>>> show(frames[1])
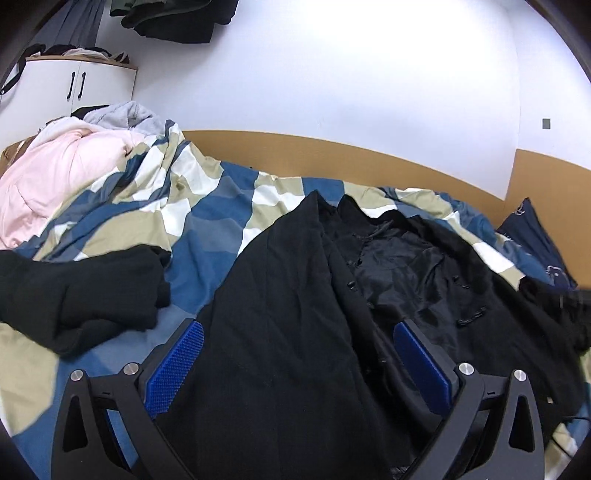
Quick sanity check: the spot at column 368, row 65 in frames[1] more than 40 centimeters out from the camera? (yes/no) yes
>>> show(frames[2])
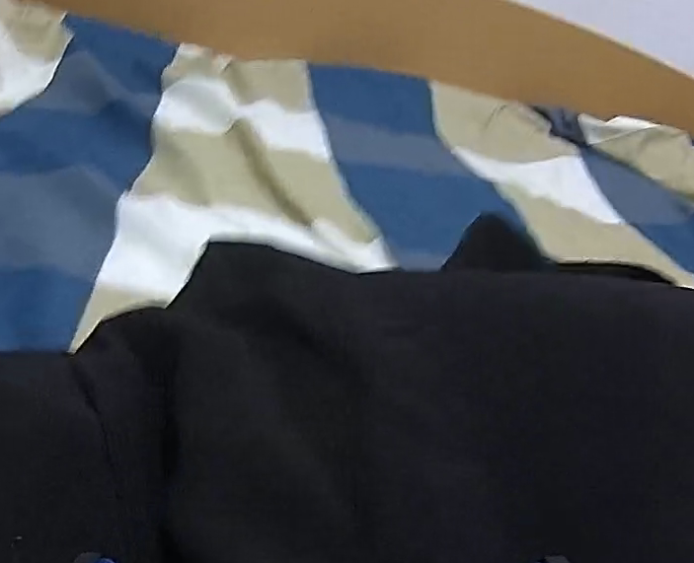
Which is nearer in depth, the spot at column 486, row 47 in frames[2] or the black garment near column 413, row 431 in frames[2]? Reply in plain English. The black garment near column 413, row 431 in frames[2] is nearer the lens.
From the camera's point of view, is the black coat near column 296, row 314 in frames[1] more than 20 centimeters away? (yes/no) yes
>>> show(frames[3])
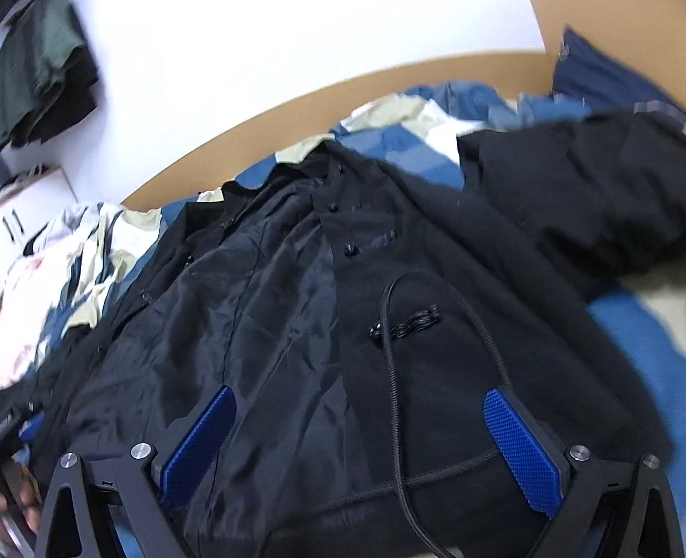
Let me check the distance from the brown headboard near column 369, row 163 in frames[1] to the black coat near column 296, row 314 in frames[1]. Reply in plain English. Straight line: 84.6 centimeters.
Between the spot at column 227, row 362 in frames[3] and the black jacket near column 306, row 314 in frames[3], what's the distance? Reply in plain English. Best guess: 7.0 centimeters.
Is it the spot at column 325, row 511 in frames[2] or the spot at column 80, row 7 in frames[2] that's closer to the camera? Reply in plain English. The spot at column 325, row 511 in frames[2], by the look of it.
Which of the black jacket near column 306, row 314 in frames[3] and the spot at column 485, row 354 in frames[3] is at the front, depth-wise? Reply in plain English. The spot at column 485, row 354 in frames[3] is closer.
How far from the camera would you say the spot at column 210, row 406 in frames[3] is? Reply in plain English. Estimated at 8.8 centimeters.
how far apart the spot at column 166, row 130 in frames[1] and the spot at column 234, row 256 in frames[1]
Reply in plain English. Approximately 62.1 centimeters.
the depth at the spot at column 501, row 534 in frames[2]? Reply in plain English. I'd say 11.3 centimeters.
